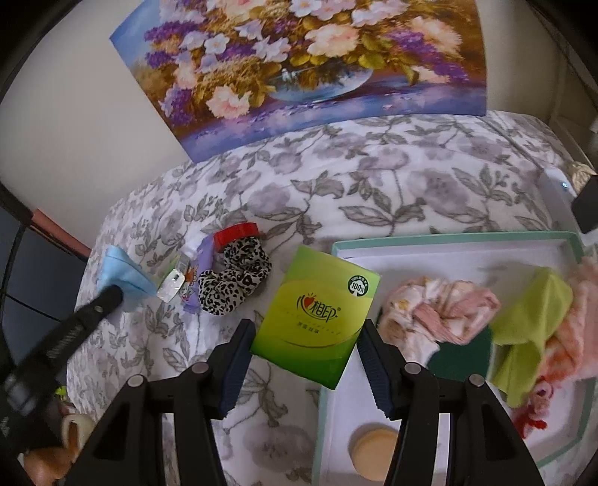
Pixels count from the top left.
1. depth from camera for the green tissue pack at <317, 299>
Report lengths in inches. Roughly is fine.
4
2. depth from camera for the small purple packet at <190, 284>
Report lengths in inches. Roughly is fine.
10
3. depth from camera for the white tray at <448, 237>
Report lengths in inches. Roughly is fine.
7
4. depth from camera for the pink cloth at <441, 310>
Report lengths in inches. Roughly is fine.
5
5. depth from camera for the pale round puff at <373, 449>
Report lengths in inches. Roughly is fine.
5
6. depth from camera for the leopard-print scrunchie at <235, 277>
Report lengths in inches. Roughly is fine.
9
